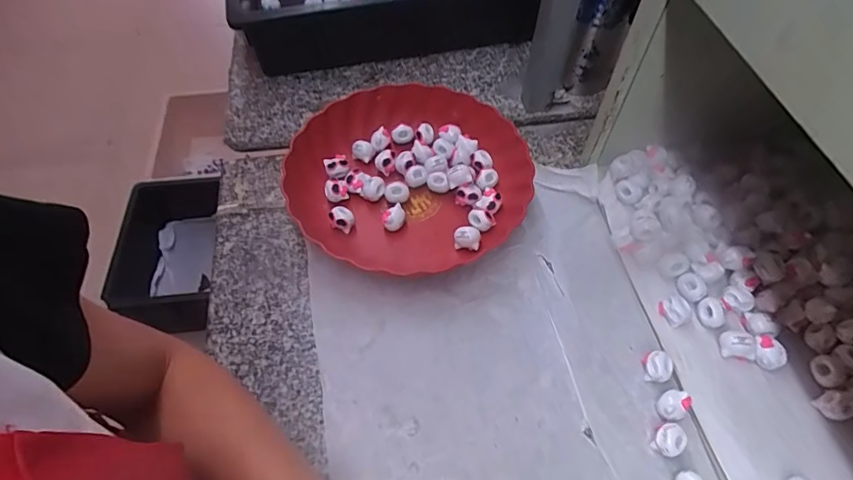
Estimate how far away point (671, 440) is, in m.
0.365
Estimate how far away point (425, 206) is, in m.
0.484
